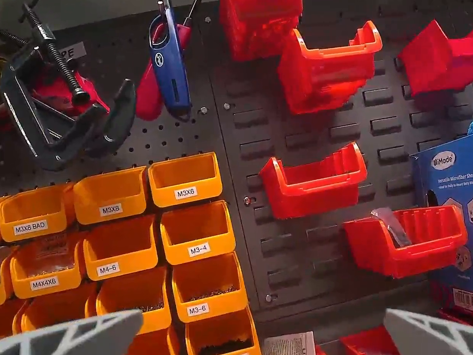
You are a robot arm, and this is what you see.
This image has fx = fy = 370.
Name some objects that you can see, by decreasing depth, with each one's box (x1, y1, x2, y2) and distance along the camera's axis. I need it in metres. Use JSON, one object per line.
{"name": "yellow plastic bin", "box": [149, 152, 222, 209], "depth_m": 0.552}
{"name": "yellow plastic bin", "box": [160, 201, 236, 266], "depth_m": 0.525}
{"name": "yellow plastic bin", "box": [172, 252, 248, 323], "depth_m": 0.506}
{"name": "yellow plastic bin", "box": [82, 215, 159, 281], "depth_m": 0.497}
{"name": "yellow plastic bin", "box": [96, 267, 172, 334], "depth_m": 0.490}
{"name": "yellow plastic bin", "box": [73, 167, 147, 224], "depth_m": 0.482}
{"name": "red plastic bin", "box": [343, 205, 467, 278], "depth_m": 0.480}
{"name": "red plastic bin", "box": [277, 21, 382, 114], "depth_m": 0.454}
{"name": "red plastic bin", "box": [259, 142, 367, 219], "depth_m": 0.421}

